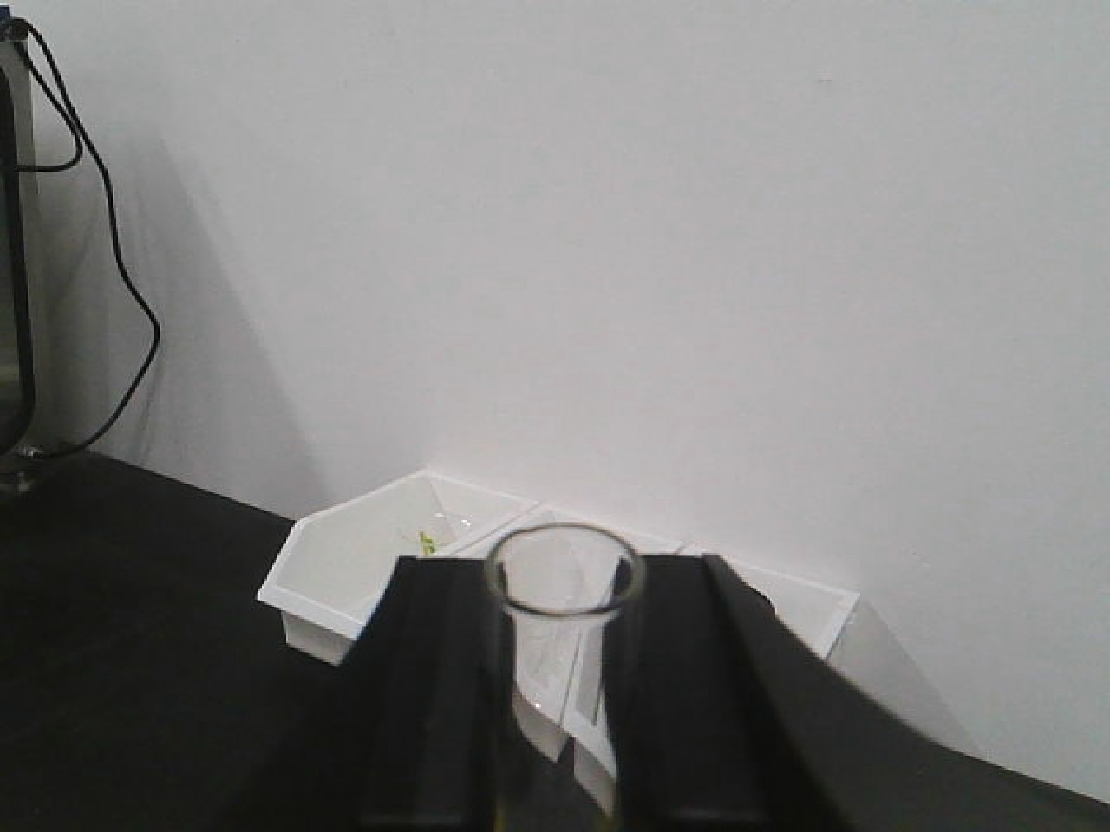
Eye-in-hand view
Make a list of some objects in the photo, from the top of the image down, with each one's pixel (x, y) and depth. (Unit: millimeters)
white plastic bin: [333, 567], 845 mm
white plastic bin: [817, 614], 741 mm

